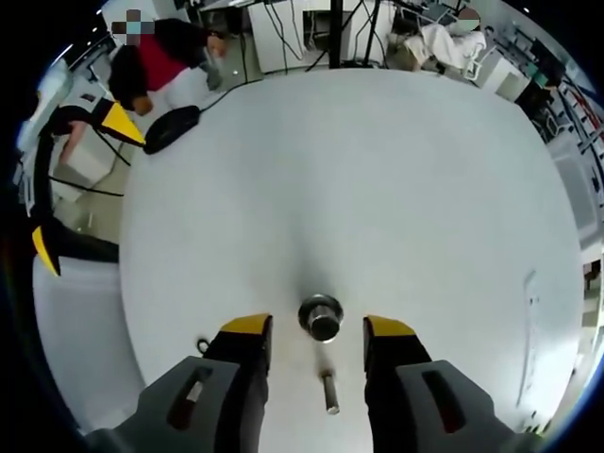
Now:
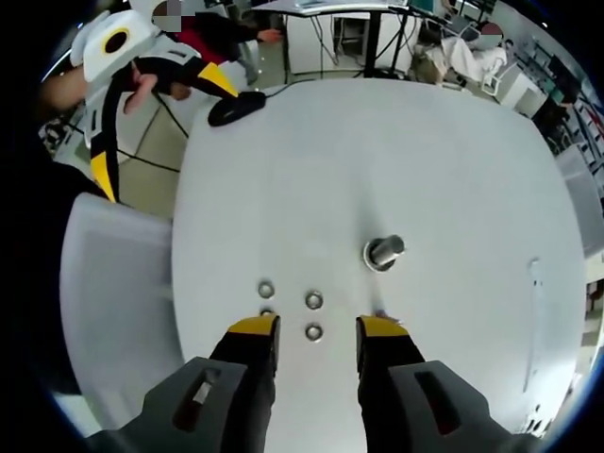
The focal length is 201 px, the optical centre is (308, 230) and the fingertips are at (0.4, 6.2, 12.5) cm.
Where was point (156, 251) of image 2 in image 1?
[110, 298]
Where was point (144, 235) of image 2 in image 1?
[98, 283]
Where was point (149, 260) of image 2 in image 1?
[107, 306]
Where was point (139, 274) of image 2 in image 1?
[100, 321]
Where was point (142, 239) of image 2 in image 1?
[98, 287]
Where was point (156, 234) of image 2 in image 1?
[109, 280]
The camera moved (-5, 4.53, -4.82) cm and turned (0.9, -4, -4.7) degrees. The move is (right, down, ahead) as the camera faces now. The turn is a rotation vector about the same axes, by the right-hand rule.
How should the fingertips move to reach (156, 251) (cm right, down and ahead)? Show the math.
In image 1: (110, 298)
Lens distortion: too large to triangulate
Depth by eye ≈ 23.0 cm
Right of the camera ≈ -22.1 cm
Down from the camera ≈ 3.0 cm
From the fingertips = (right, down, depth) − fingertips = (-22.1, 3.0, 23.0) − (0.4, 6.2, 12.5) = (-22.5, -3.2, 10.5) cm
Would the fingertips close on that exact spot? no
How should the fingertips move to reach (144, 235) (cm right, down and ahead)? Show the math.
In image 1: (98, 283)
Lens distortion: too large to triangulate
Depth by eye ≈ 21.5 cm
Right of the camera ≈ -23.1 cm
Down from the camera ≈ 0.7 cm
From the fingertips = (right, down, depth) − fingertips = (-23.1, 0.7, 21.5) − (0.4, 6.2, 12.5) = (-23.5, -5.5, 9.0) cm
Would the fingertips close on that exact spot? no
